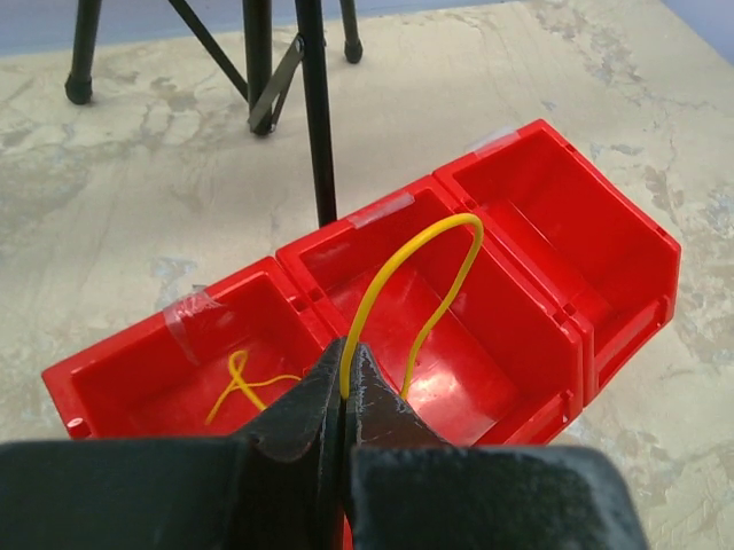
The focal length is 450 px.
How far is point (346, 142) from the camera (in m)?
0.403
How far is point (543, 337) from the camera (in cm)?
27.1
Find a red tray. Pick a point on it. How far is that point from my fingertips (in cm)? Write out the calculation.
Where the fingertips would meet: pixel (349, 352), depth ~ 14.8 cm
Red tray: pixel (594, 254), depth ~ 35.8 cm
Forward = object depth - fingertip depth = 35.8 - 14.8 = 21.0 cm
Right of the fingertips ~ 18.5 cm
Down from the fingertips ~ -4.3 cm
Total distance = sqrt(forward**2 + right**2 + down**2) = sqrt(21.0**2 + 18.5**2 + (-4.3)**2) = 28.3 cm
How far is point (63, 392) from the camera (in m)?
0.194
